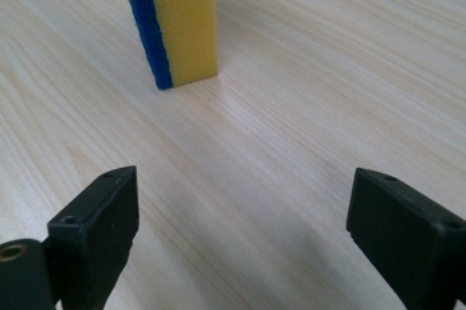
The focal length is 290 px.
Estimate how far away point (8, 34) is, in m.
0.19
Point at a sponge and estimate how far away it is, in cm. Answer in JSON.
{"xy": [176, 23], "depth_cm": 12.3}
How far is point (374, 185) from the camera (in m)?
0.08
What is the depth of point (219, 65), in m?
0.17
